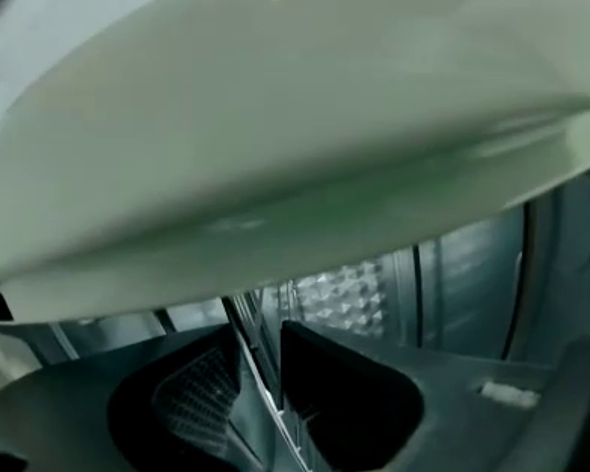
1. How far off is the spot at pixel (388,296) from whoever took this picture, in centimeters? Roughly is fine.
Roughly 32 centimeters from the viewpoint.
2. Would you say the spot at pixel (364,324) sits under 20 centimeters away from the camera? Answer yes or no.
No.
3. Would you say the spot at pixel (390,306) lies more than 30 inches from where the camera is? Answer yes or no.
No.
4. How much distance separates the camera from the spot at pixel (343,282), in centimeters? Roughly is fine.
It's 31 centimeters away.
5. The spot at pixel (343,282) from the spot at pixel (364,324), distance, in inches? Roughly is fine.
About 3 inches, straight-line.
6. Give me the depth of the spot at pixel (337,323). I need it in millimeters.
325 millimeters, roughly.
